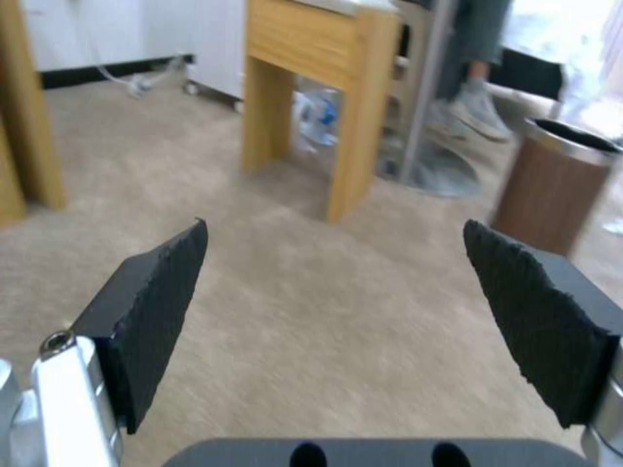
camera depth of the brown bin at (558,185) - 72.2 cm.
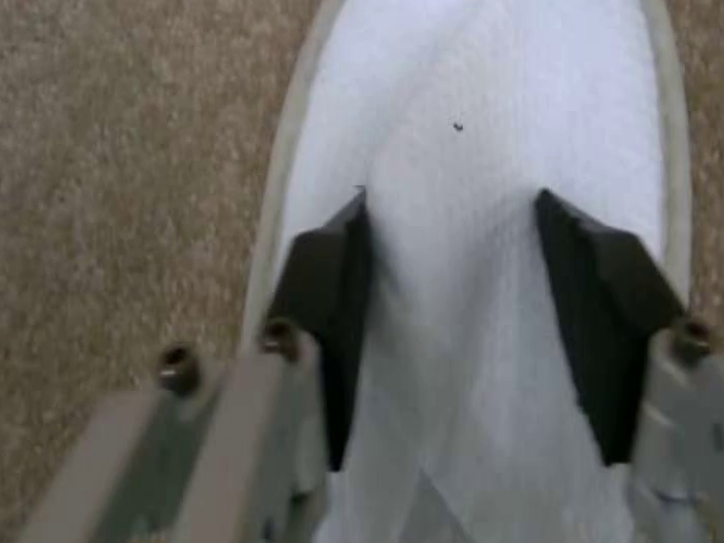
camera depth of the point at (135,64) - 17.4 cm.
